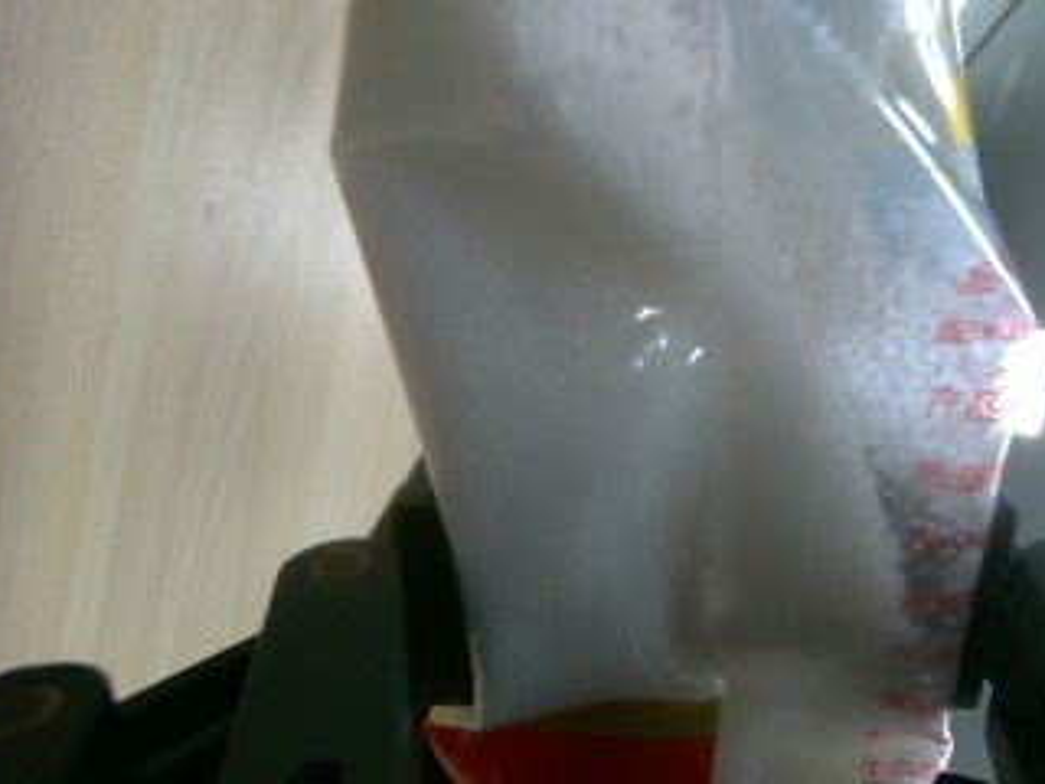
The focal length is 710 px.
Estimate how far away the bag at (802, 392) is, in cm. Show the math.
Real size ≈ 6.2 cm
Opposite edges: (406, 392), (1027, 392)
Apparent size = 1027 - 406 = 621 px
Depth = focal length * real size / apparent size = 710 * 6.2 / 621 = 7.1 cm
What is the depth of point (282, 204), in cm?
22.4
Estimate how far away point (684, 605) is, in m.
0.080
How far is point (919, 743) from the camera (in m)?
0.079
